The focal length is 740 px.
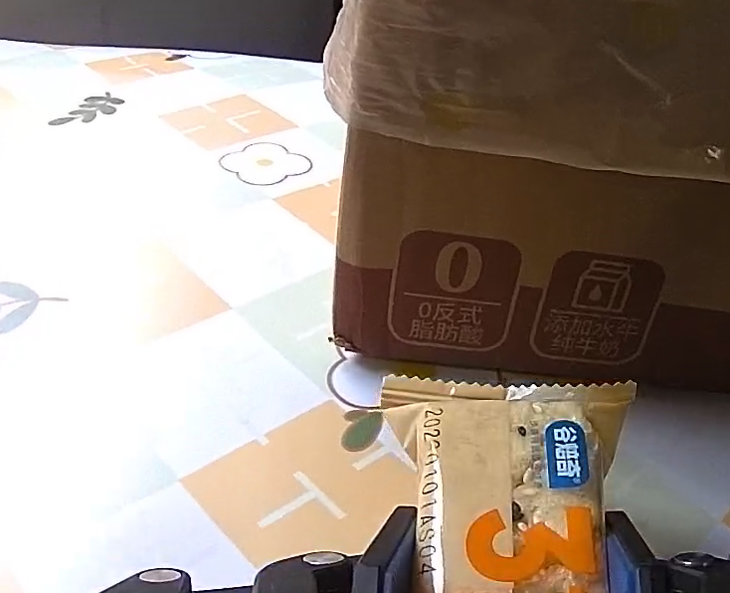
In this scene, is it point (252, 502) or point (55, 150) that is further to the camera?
point (55, 150)

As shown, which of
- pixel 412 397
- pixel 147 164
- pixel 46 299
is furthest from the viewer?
pixel 147 164

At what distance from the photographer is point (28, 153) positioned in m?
0.327

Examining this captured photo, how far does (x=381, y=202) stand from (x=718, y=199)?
0.090 m

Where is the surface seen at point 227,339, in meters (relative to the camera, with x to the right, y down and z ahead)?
(-0.045, 0.013, 0.240)

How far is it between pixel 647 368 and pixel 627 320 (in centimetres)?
2.2

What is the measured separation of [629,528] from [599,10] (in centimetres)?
10.8

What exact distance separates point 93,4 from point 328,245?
0.887 metres

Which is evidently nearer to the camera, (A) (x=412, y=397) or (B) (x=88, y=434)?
(A) (x=412, y=397)

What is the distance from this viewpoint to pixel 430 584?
4.59 inches

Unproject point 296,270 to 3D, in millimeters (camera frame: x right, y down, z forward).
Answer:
(-25, -10, 270)

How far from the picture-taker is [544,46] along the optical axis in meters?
0.155

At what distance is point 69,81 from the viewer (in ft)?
1.288

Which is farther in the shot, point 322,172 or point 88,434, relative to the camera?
point 322,172

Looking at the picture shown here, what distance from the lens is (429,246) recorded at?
202 millimetres

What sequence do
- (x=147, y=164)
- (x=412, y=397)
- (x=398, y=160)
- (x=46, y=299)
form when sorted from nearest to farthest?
(x=412, y=397)
(x=398, y=160)
(x=46, y=299)
(x=147, y=164)

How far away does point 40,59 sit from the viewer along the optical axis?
41.8cm

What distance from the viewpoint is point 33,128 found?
346mm

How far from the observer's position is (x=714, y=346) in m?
0.214

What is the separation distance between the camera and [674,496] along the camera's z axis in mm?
194

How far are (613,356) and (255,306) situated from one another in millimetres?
120

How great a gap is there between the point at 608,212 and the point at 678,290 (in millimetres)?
36

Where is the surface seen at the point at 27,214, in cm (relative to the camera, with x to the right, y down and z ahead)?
(-14.3, -3.5, 28.9)
